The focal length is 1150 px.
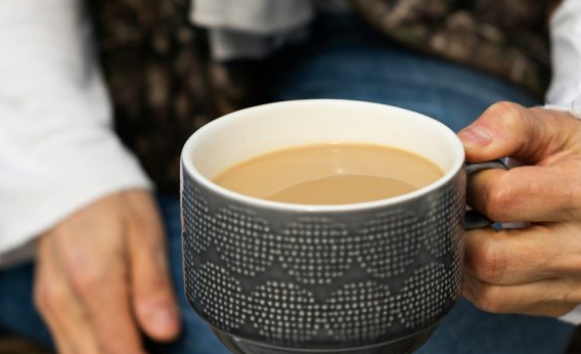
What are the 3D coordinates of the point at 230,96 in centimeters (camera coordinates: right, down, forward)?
(-6, -8, 115)

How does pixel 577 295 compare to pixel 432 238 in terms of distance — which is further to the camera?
pixel 577 295

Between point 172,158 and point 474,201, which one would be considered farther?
point 172,158

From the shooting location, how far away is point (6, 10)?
109 centimetres

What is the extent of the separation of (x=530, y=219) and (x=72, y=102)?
0.53m

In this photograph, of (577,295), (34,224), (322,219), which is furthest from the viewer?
(34,224)

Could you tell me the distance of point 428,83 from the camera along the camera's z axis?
1059 millimetres

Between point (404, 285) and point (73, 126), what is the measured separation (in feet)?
1.72

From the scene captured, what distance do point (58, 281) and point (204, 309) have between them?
0.39 meters

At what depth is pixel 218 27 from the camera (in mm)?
1077

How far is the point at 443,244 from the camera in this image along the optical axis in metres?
0.60

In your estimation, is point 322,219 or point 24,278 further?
point 24,278

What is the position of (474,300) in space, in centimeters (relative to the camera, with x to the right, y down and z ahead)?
(11, 8, 71)

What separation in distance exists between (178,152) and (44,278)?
8.9 inches

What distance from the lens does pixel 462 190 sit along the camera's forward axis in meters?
0.61

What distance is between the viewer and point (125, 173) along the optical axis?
1016mm

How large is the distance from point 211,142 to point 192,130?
0.55 meters

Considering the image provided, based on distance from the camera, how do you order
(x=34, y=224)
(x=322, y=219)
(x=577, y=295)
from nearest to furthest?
(x=322, y=219) < (x=577, y=295) < (x=34, y=224)

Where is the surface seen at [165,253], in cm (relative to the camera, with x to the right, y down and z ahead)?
(-11, 7, 101)

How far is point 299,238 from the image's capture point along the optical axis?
1.87 ft

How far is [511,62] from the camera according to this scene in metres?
1.06

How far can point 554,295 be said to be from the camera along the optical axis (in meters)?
0.71

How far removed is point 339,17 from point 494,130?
1.83ft
